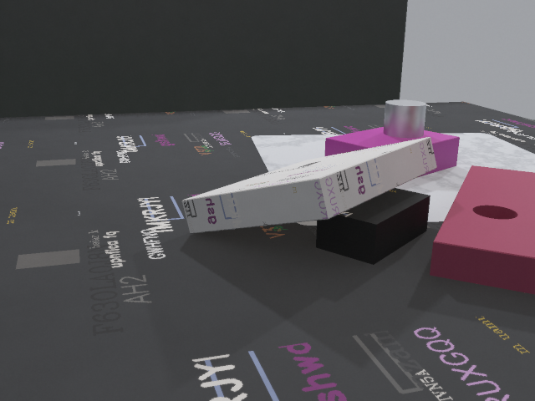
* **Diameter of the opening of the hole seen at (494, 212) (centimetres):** 2.5
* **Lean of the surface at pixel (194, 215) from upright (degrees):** 0
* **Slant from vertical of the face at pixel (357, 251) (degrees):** 0
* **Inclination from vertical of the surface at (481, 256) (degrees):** 0
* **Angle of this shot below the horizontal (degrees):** 18
